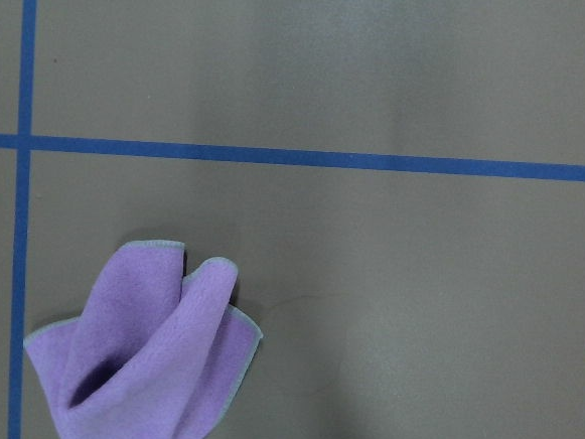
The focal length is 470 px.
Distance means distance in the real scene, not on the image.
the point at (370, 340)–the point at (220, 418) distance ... 0.116 m
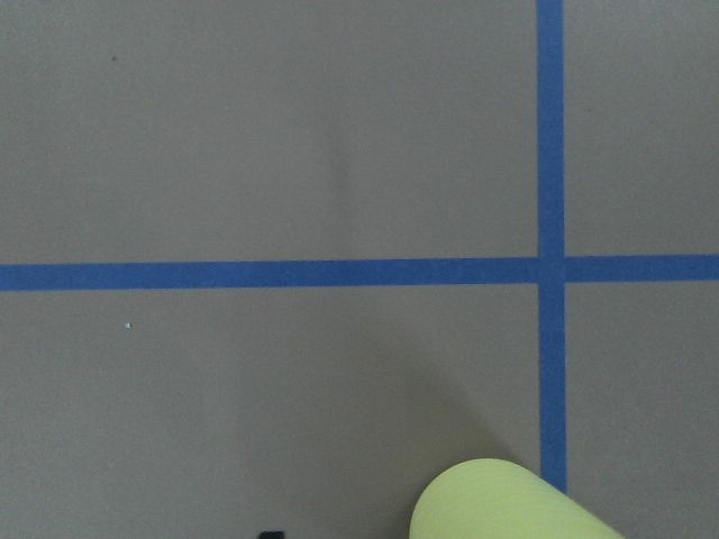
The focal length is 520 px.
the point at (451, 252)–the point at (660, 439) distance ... 0.109 m
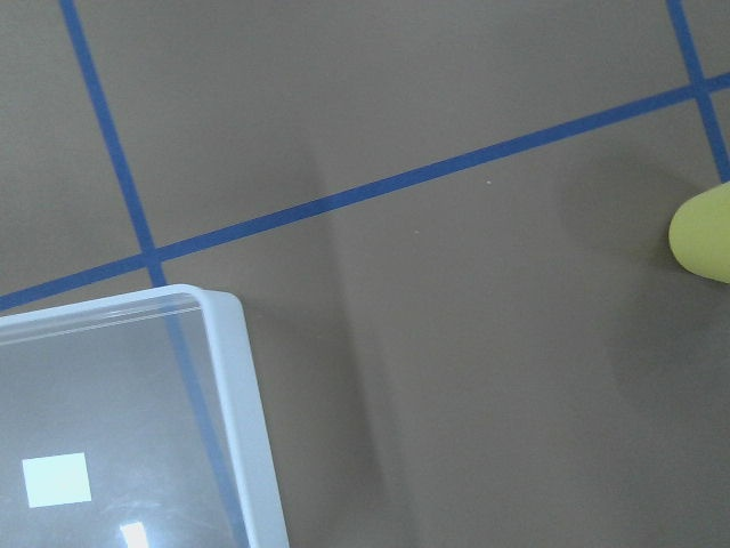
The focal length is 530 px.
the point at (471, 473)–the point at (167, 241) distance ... 0.270 m
